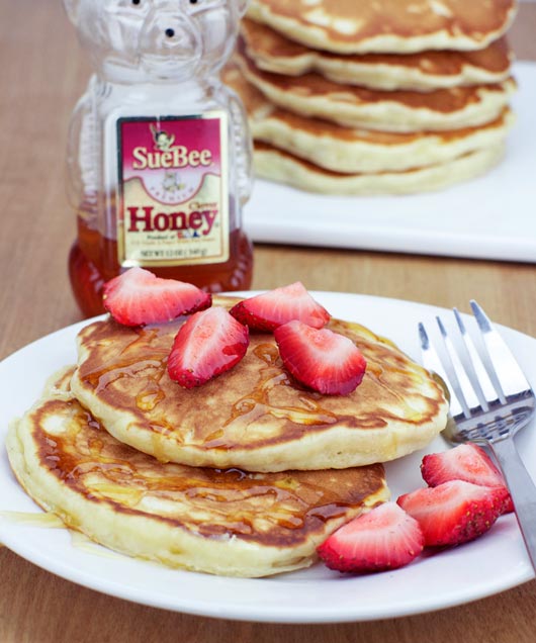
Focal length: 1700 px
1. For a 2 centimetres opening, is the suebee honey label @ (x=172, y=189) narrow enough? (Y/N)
N.
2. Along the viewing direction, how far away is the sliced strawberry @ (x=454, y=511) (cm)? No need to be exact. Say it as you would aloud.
Forty-seven centimetres.
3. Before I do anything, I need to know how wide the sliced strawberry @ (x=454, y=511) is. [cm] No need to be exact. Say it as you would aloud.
Two centimetres.
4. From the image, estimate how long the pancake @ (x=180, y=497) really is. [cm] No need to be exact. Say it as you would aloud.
Ten centimetres.
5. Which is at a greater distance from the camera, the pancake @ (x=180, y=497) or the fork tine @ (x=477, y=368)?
The fork tine.
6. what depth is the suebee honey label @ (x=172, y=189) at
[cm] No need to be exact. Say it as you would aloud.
Sixty-two centimetres.
